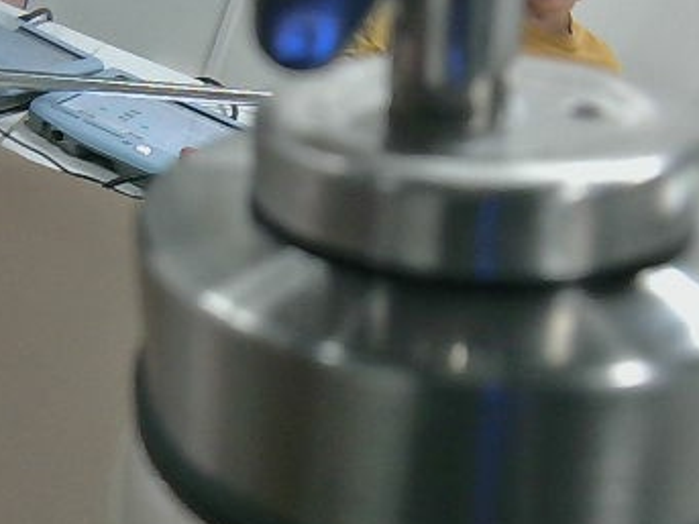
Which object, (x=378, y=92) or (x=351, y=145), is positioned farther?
(x=378, y=92)

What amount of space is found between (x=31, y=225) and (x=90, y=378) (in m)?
0.15

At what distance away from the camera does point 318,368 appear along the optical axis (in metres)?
0.25

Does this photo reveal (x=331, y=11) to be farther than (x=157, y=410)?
No

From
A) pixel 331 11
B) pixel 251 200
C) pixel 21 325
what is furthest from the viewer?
pixel 21 325

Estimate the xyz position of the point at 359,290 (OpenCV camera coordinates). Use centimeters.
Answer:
(0.3, 0.8, 27.0)

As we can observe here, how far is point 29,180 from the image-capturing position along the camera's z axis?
60.0 centimetres

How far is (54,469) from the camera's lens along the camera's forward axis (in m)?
0.38

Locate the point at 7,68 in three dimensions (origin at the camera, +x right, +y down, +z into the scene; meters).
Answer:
(-0.341, -0.193, 0.932)

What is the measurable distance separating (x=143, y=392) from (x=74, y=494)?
0.326ft

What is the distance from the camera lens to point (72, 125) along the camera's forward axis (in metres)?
0.89

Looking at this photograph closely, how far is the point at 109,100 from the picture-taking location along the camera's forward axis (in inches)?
39.20

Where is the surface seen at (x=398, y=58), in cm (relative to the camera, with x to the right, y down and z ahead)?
(1.5, -6.2, 28.8)

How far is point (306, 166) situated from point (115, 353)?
22.5 centimetres

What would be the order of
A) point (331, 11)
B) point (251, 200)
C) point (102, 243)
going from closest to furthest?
1. point (331, 11)
2. point (251, 200)
3. point (102, 243)

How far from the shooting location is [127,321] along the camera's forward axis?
50.3cm

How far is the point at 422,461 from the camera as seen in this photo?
0.25m

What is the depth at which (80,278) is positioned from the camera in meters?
0.52

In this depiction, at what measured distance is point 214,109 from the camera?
1.09 meters

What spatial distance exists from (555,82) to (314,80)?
9.6cm

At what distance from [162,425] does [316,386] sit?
0.07 metres

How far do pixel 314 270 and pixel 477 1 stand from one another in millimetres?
89
